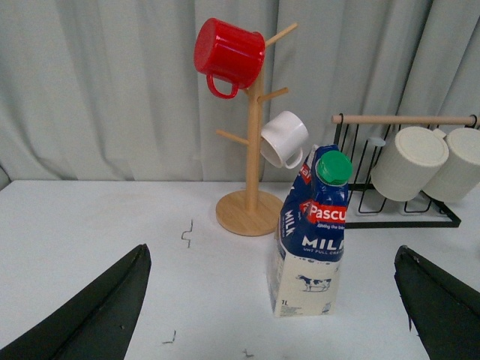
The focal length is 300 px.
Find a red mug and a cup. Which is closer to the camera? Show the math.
Red mug: at (229, 54), depth: about 35.6 cm
Cup: at (410, 160), depth: about 41.3 cm
Comparison: 35.6 < 41.3
Closer: red mug
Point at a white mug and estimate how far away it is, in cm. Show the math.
Position in the image: (283, 135)
Opposite edges: (267, 159), (302, 124)
Span in pixels = sqrt((302 - 267)^2 + (159 - 124)^2) = 49 px
True span: about 8.2 cm
Depth = focal length * true span / span in pixels = 300 * 8.2 / 49 = 50.2 cm
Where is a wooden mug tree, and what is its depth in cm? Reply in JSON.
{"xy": [249, 211], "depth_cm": 52.4}
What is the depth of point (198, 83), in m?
0.492
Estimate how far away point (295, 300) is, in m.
0.337
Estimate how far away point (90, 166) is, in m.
0.601
